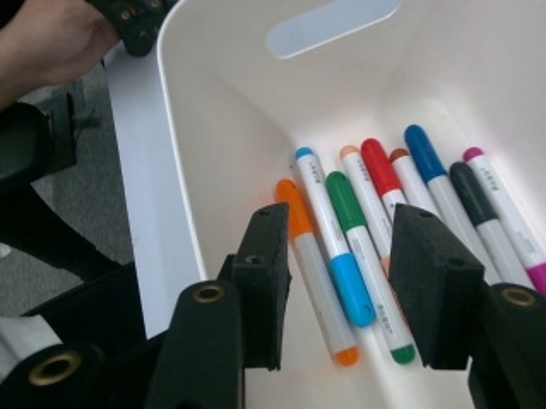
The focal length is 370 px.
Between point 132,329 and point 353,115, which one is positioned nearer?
point 353,115

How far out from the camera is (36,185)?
1.289m

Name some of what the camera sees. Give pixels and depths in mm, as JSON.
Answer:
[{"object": "orange marker", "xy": [315, 283], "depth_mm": 241}]

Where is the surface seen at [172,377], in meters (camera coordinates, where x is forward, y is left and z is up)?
(0.052, 0.014, -0.024)

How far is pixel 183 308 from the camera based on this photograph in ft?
0.217

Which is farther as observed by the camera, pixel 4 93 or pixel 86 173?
pixel 86 173

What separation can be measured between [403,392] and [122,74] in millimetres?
370

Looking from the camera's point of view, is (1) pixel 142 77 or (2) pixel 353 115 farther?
(1) pixel 142 77

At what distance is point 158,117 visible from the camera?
350 mm

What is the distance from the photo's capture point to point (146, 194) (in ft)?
1.063

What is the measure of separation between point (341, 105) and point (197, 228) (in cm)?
17.8

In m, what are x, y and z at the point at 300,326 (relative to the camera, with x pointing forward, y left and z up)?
(0.222, -0.017, -0.073)

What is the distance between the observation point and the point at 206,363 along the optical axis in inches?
2.12

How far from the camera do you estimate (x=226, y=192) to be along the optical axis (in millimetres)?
187

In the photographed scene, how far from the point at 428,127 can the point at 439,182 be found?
53 mm

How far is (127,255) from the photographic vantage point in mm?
1108

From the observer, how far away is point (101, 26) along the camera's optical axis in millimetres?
332
